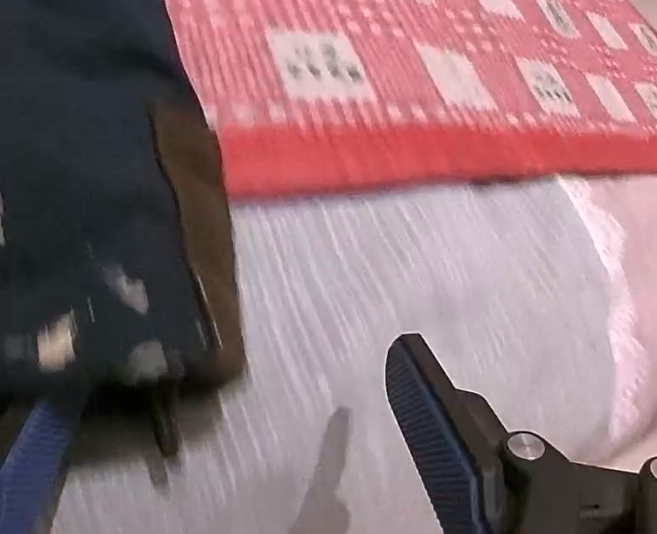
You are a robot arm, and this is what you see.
Query: Depth comparison between the spot at (211, 48) and the spot at (645, 124): which is farther?
Result: The spot at (645, 124).
Query: closer one? the spot at (159, 68) / the spot at (235, 53)
Result: The spot at (159, 68).
Query: Find the depth of the spot at (176, 5). A rough figure will do.
Result: Approximately 19 cm.
